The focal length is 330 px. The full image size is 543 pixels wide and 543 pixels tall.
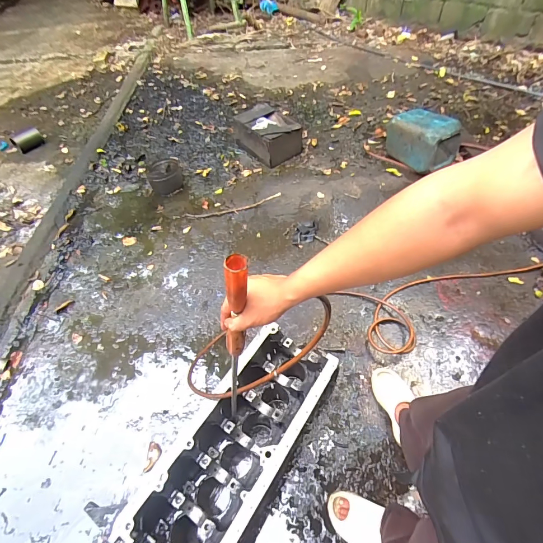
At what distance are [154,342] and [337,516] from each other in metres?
0.93

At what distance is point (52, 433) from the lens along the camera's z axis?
119.5cm

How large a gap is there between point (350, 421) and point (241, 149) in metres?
1.86

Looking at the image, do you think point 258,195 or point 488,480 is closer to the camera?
point 488,480

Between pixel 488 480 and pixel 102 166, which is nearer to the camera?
pixel 488 480

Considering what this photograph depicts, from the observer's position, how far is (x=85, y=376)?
132.2 centimetres

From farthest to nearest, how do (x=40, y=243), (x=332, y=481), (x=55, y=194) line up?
(x=55, y=194)
(x=40, y=243)
(x=332, y=481)

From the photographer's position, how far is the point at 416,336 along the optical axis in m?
1.37

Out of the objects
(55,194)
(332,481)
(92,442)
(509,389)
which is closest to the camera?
(509,389)

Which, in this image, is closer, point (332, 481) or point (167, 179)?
point (332, 481)

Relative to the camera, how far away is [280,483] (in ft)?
3.51

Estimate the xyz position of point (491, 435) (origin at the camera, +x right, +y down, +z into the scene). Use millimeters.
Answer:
(203, 151, 300)

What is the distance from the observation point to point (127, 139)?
8.049ft

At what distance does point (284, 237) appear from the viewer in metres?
1.79

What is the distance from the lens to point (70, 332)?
1.46 metres

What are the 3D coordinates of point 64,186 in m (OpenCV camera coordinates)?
(-1.342, -0.550, 2.113)

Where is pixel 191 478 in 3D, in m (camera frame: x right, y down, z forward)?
(-0.232, 0.597, 0.939)

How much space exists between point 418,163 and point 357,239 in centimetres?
193.1

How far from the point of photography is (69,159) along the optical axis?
2335 mm

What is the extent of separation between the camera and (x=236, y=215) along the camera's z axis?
1907 mm

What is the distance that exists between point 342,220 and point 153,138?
1599 mm

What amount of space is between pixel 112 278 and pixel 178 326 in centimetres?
48.0

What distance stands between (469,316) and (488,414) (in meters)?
1.30
